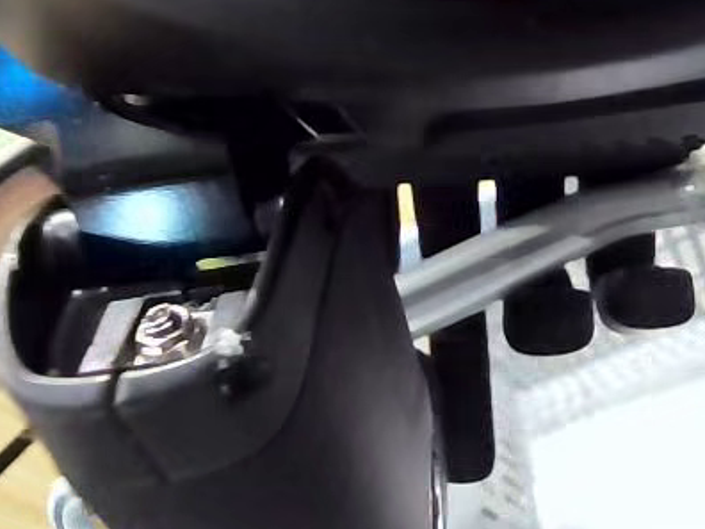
Estimate depth: pixel 86,451. (Unit: centimetres) Roughly is fine. Don't use digits.
six centimetres
What's the range from the camera to pixel 565,139 in centimetres? Roughly is fine. Don't use digits.
six centimetres
Length of the straight line joining pixel 419,378 and pixel 413,162 in centimetres? Roughly is fine. Don't use digits.
four centimetres
I'm wondering how far pixel 296,65 is from pixel 86,451. (Unit: centimetres) Roughly is fine. Don't use digits.
four centimetres
Which is farther out, pixel 296,65 or pixel 419,378?
pixel 419,378
How far is pixel 52,339 from where the picture was taken in centimetres? Roughly is fine. Don't use digits.
seven centimetres
Does the gap between the lens and pixel 413,162 exceed 10 centimetres? Yes or no?
no
How far apart are pixel 565,139 and pixel 631,187 in real space, point to point in centimetres? Roughly is fine. Don't use digits.
four centimetres
